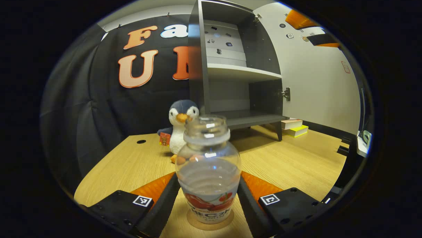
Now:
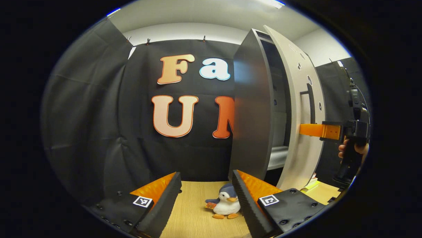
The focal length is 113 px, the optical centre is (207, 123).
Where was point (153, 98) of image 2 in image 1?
[119, 60]
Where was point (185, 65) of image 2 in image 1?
[149, 33]
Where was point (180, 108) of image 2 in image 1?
[142, 61]
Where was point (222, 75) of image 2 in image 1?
[181, 34]
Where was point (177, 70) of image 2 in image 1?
[141, 37]
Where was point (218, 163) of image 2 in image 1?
hidden
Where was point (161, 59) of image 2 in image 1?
[129, 33]
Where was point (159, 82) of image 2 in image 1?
[124, 47]
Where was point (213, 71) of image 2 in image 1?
[173, 32]
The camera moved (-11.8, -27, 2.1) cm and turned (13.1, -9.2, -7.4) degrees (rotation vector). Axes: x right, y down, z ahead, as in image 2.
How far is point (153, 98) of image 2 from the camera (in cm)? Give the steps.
Match in image 1: (119, 60)
Lens distortion: too large to triangulate
Depth by eye ≈ 69.4 cm
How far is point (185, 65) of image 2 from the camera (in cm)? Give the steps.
Match in image 1: (149, 33)
Lens distortion: too large to triangulate
Depth by eye ≈ 73.2 cm
